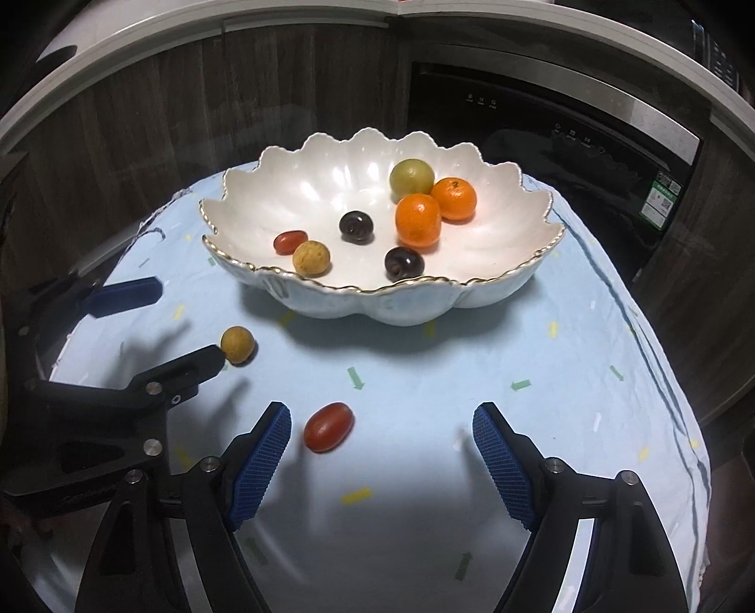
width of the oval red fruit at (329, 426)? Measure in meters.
0.019 meters.

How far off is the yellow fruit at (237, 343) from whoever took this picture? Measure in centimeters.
16.2 centimeters.

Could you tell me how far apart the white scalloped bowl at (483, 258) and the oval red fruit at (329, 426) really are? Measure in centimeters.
18.0 centimeters.

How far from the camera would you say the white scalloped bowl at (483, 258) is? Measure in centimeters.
22.7 centimeters.

